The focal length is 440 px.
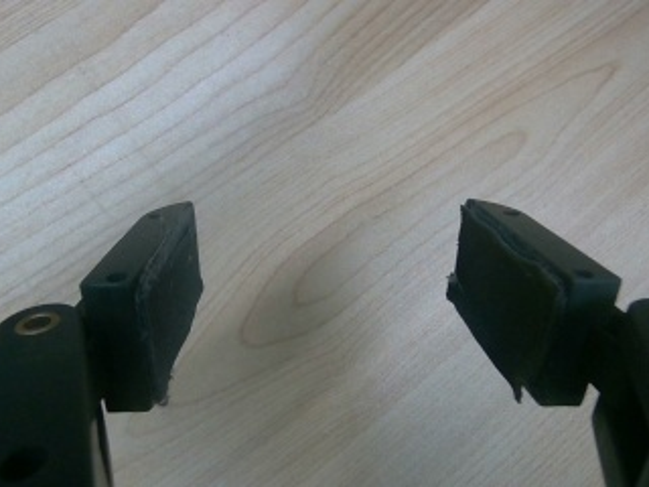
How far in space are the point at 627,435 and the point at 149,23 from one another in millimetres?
175

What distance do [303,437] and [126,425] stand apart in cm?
5.6

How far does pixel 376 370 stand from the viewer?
148mm

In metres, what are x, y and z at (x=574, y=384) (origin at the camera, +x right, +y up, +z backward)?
(0.045, -0.025, -0.081)

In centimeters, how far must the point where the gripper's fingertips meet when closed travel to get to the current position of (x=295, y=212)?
4.5

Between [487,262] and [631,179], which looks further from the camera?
[631,179]

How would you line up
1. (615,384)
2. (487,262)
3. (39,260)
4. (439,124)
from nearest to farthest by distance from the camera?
(615,384) < (487,262) < (39,260) < (439,124)

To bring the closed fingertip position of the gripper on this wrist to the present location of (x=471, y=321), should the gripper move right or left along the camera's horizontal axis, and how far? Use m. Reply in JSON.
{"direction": "right", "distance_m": 0.035}

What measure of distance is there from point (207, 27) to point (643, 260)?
0.180 meters

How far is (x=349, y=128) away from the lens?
15.8 cm

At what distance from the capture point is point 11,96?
14.4cm

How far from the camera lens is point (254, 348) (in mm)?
143

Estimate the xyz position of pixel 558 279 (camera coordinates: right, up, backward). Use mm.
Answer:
(40, -6, -77)

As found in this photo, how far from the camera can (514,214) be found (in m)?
0.101

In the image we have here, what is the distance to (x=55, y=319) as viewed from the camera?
2.77 inches

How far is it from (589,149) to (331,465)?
14.7 cm

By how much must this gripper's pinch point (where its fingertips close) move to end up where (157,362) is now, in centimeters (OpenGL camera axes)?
(-2.9, -2.6, 3.1)

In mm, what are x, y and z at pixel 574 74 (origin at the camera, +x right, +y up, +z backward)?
(96, 65, -174)

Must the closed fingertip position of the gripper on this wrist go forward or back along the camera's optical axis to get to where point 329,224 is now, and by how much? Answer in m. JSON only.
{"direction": "forward", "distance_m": 0.045}

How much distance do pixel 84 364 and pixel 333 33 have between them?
0.143m

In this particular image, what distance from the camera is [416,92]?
0.164 meters

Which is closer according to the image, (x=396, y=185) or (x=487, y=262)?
(x=487, y=262)

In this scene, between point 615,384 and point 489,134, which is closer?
point 615,384

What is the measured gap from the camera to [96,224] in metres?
0.142

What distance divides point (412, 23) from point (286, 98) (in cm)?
5.7

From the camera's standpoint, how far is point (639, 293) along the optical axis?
16.5 centimetres

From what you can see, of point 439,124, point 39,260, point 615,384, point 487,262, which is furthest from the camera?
point 439,124
